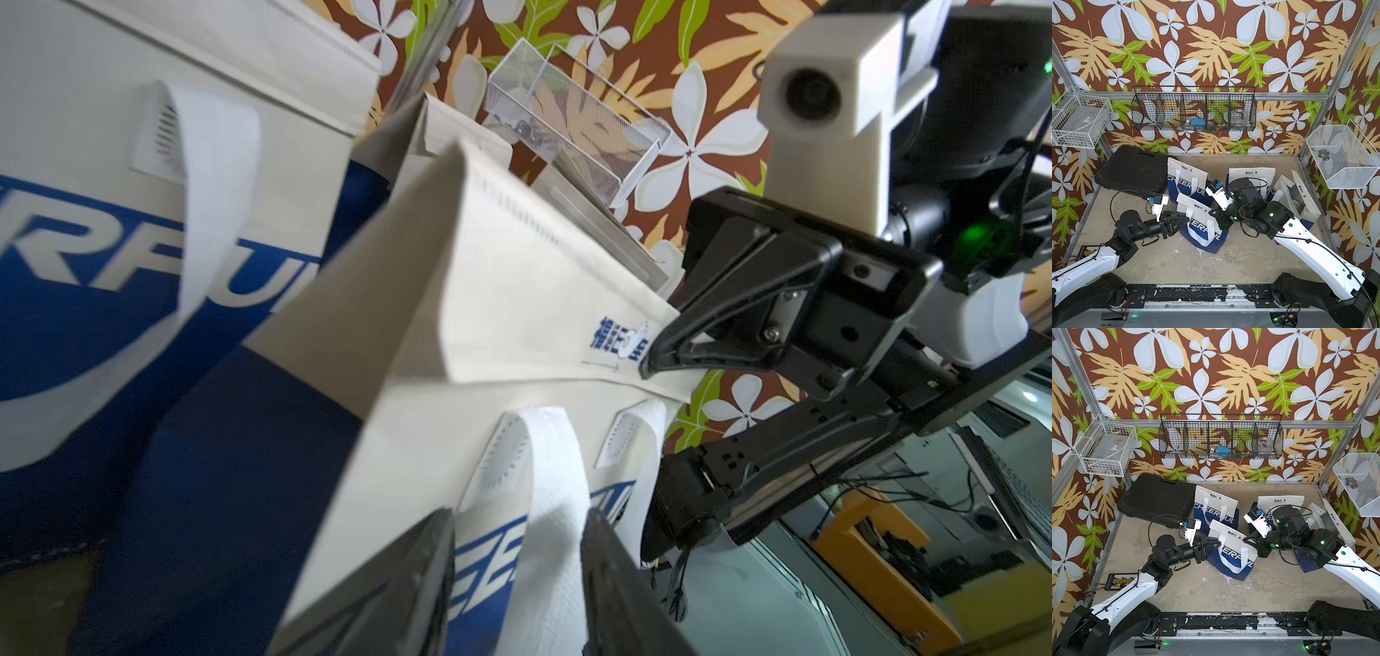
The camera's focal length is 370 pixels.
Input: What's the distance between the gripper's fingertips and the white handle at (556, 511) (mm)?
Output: 10 mm
